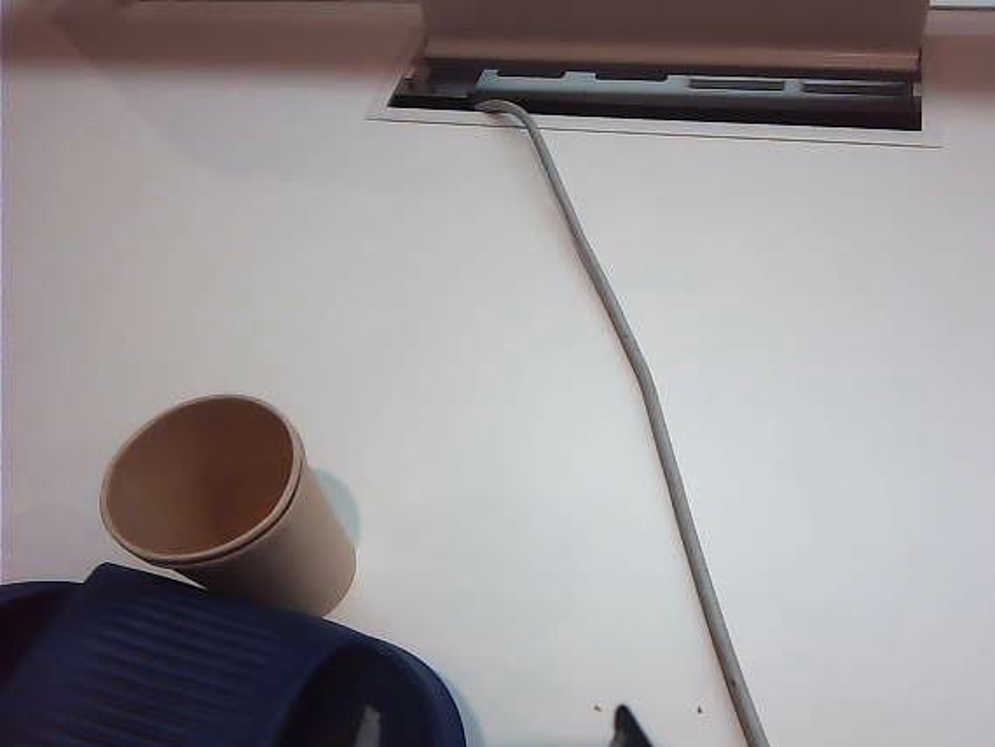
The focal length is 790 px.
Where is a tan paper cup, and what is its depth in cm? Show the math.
Location: (229, 498)
Opposite edges: (119, 448), (350, 539)
Size in the image = sqrt((350 - 119)**2 + (539 - 448)**2) = 248 px
Actual size ~ 10.3 cm
Distance from the camera = focal length * actual size / size in the image = 790 * 10.3 / 248 = 32.8 cm
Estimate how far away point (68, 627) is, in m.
0.26
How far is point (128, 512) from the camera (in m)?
0.31
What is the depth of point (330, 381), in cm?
45.4
